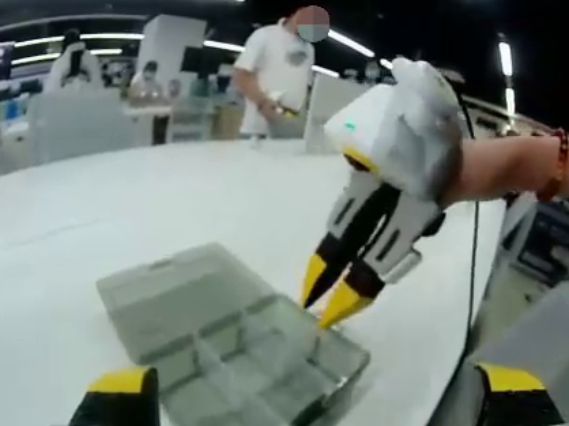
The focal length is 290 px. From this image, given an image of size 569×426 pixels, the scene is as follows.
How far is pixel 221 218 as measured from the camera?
541mm

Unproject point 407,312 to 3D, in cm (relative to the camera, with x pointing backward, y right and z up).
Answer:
(-35.4, 16.9, -13.4)

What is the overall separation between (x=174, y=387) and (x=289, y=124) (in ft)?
4.921

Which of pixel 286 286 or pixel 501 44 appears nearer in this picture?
pixel 286 286

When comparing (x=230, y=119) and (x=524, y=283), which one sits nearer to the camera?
(x=524, y=283)

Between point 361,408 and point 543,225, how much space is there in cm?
290.7

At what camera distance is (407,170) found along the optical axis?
15.9 centimetres

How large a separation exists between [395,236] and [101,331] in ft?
1.003

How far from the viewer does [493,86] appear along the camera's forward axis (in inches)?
134.04

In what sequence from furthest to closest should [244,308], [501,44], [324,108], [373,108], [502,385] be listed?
[501,44]
[324,108]
[244,308]
[373,108]
[502,385]

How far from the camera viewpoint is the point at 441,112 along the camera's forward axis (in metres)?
0.137

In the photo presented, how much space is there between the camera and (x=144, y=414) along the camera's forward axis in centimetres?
6.8

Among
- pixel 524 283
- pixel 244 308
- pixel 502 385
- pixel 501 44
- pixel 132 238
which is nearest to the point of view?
pixel 502 385

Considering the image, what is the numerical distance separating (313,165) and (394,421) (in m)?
0.957

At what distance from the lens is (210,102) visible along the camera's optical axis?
3.111m

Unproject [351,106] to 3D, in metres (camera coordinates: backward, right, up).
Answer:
(-0.171, 0.041, 0.068)

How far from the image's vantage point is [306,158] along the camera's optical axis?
1.182m

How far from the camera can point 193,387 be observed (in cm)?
21.5

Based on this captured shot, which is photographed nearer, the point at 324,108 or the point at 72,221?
the point at 72,221

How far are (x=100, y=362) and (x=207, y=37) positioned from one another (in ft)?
17.018

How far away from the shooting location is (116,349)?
0.767ft

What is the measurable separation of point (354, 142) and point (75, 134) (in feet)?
4.170

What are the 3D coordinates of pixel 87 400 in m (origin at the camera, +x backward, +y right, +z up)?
(-0.063, -0.067, -0.057)
